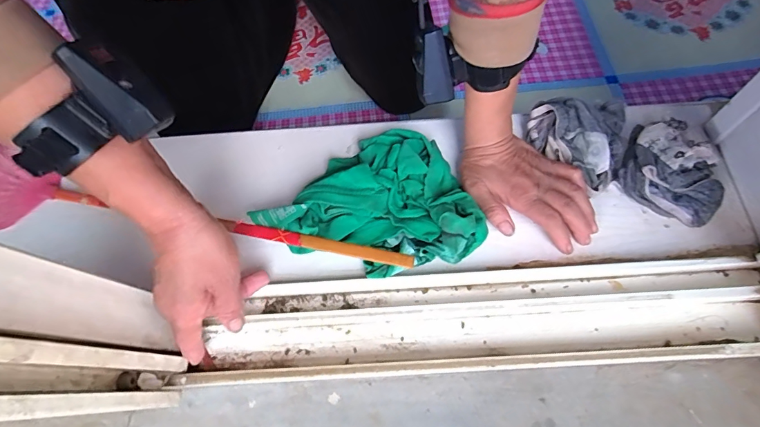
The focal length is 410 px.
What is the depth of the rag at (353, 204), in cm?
42.4
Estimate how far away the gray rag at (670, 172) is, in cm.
43.1
